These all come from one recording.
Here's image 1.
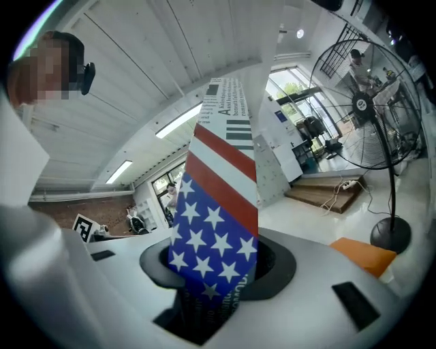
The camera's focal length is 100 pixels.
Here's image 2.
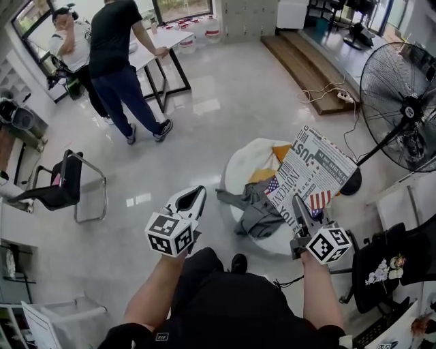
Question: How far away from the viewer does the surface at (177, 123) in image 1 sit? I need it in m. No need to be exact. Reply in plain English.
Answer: Its depth is about 1.9 meters.

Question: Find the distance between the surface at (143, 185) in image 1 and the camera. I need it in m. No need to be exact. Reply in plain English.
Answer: It's 3.8 meters away.

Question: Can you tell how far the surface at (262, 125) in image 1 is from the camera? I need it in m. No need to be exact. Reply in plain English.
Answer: I'd say 3.2 meters.

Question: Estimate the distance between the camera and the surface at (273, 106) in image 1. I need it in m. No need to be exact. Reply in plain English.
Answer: The surface at (273, 106) in image 1 sits about 3.2 meters away.

